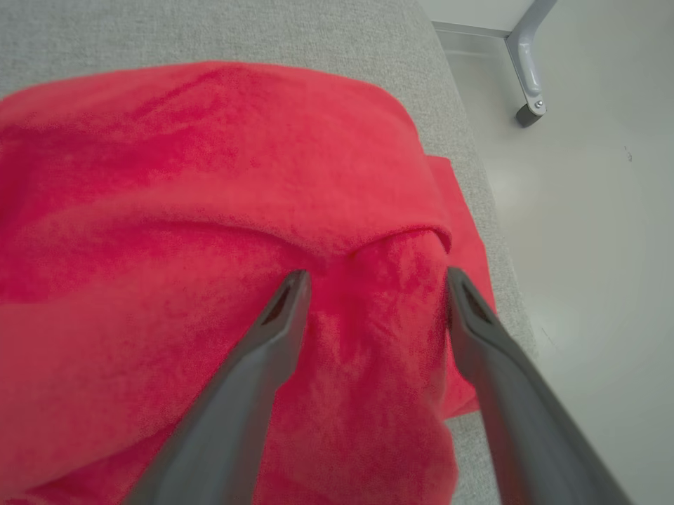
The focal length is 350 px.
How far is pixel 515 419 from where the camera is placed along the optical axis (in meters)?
0.06

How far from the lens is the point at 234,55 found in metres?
0.21

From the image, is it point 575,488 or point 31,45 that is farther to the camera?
point 31,45

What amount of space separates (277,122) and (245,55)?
11.5 centimetres

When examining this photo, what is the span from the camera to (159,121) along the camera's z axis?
0.12 meters

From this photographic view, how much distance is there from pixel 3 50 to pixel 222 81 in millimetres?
139

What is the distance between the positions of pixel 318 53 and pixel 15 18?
0.532 feet

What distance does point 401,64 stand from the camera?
0.819ft

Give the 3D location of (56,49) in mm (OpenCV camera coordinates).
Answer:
(-143, -104, 178)

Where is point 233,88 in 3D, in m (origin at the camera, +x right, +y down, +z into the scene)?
(-0.037, -0.059, 0.125)

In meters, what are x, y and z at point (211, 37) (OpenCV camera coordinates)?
(-0.074, -0.127, 0.206)

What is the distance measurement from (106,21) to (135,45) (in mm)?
22

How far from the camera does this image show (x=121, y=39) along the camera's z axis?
0.622 ft

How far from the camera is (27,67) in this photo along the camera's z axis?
0.561 feet

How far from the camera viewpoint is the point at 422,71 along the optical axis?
25.4cm

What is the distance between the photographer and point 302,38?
0.746ft

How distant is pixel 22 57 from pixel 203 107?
5.00 inches

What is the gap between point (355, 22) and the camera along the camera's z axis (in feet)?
0.82

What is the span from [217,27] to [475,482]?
0.966 feet
